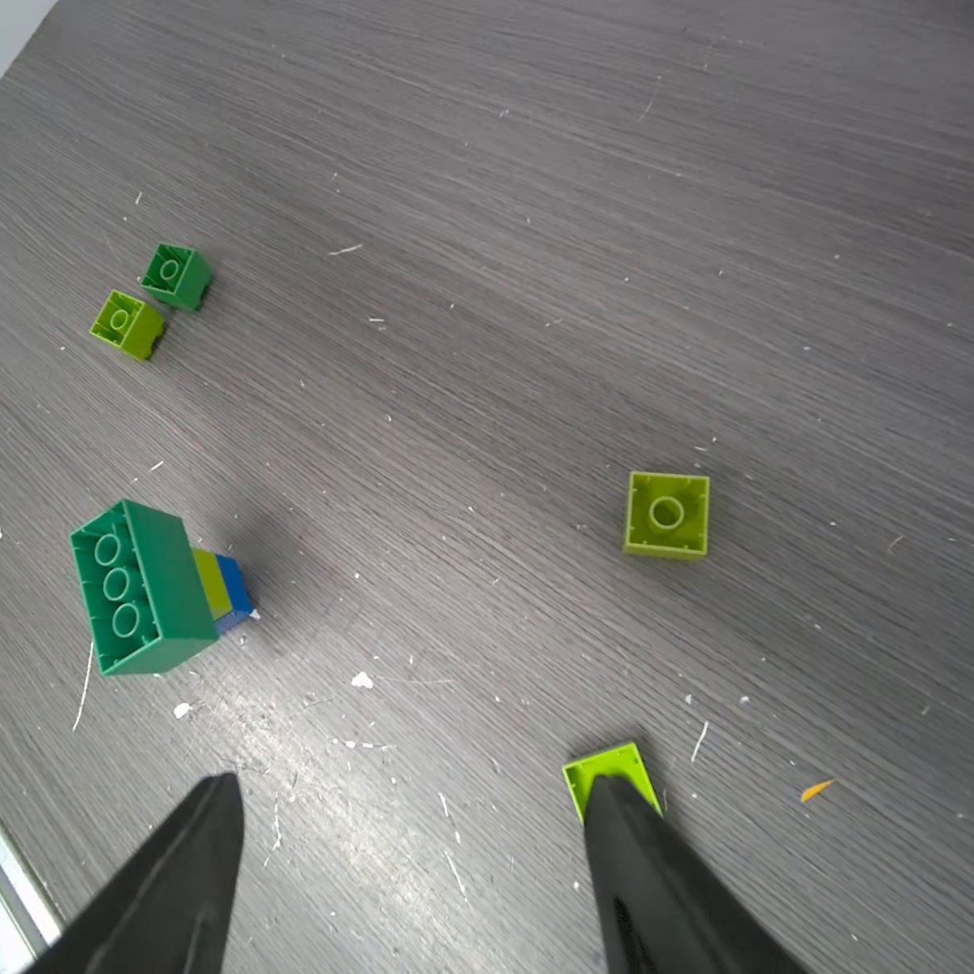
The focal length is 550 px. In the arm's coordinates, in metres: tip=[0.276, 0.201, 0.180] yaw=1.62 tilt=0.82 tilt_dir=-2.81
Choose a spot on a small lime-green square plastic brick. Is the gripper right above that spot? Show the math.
Small lime-green square plastic brick: at (671, 502)
Where the gripper would land: (536, 728)
Offset right in the picture ≈ 0.065 m
Offset up in the picture ≈ 0.089 m
Picture right, in the arm's axes = (cos(yaw), sin(yaw)) = (cos(1.62), sin(1.62)) = (-0.049, 0.999)
Picture up, in the arm's axes = (-sin(yaw), cos(yaw)) = (-0.999, -0.049)
Move = offset right × picture right + offset up × picture up = 0.065 × (-0.049, 0.999) + 0.089 × (-0.999, -0.049) = (-0.092, 0.061) m
Target = tip + move = (0.276, 0.201) + (-0.092, 0.061) = (0.184, 0.262) m
Length of the move = √((-0.092)² + 0.061²) = 0.110 m
Lined up (within 0.02 m)? 0.110 ≥ 0.02, so no
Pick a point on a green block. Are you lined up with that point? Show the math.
Green block: at (152, 620)
Where the gripper would land: (536, 728)
Offset right in the picture ≈ -0.151 m
Offset up in the picture ≈ 0.040 m
Picture right, in the arm's axes = (cos(yaw), sin(yaw)) = (cos(1.62), sin(1.62)) = (-0.049, 0.999)
Picture up, in the arm's axes = (-sin(yaw), cos(yaw)) = (-0.999, -0.049)
Move = offset right × picture right + offset up × picture up = -0.151 × (-0.049, 0.999) + 0.040 × (-0.999, -0.049) = (-0.033, -0.153) m
Target = tip + move = (0.276, 0.201) + (-0.033, -0.153) = (0.243, 0.048) m
Length of the move = √((-0.033)² + (-0.153)²) = 0.157 m
Lined up (within 0.02 m)? 0.157 ≥ 0.02, so no
